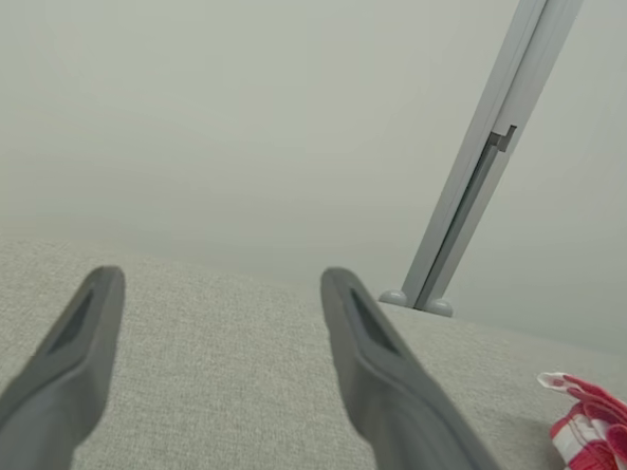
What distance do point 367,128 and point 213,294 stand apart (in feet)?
1.213

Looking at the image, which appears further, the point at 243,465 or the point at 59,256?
the point at 59,256

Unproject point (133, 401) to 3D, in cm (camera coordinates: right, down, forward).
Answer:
(-9.6, 9.0, 26.3)

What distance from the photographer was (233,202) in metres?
0.711

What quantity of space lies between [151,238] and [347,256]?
0.926 feet

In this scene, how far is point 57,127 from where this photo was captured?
652 millimetres

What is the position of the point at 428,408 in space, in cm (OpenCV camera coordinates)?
(1.6, 2.5, 7.5)

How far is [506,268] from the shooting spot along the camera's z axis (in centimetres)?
78.3

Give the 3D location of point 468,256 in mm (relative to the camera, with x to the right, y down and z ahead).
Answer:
(217, 31, 773)

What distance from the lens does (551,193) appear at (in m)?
0.739

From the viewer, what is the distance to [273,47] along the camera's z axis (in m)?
0.636

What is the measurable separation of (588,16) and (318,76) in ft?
1.046

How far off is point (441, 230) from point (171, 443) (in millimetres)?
573

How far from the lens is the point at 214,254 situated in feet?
2.422

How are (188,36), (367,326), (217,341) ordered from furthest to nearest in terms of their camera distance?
1. (188,36)
2. (217,341)
3. (367,326)

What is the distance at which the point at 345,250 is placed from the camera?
750mm

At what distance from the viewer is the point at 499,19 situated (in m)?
0.644

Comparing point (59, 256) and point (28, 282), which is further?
point (59, 256)

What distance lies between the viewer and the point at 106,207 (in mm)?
701

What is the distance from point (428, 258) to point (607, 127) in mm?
273

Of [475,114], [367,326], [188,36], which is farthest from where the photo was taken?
[475,114]

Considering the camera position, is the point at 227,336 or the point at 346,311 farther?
the point at 227,336

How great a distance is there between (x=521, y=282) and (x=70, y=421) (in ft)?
2.609
